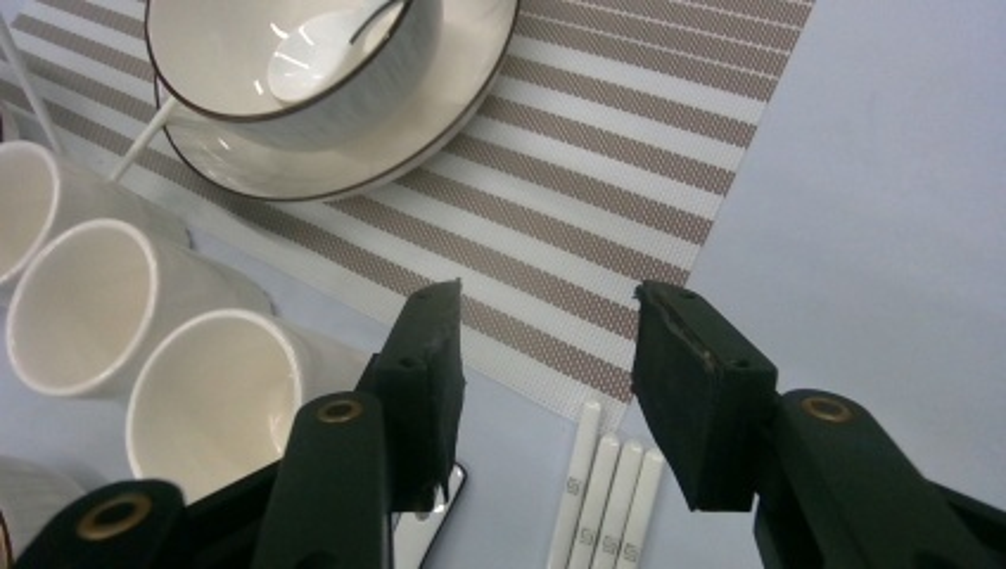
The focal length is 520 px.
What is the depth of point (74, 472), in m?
0.238
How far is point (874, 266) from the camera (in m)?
0.186
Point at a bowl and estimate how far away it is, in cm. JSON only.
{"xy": [214, 41], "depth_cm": 21.8}
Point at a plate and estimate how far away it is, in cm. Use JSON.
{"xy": [266, 171], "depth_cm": 23.9}
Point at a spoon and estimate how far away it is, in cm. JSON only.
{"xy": [319, 53], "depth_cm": 22.4}
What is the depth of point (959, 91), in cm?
19.6
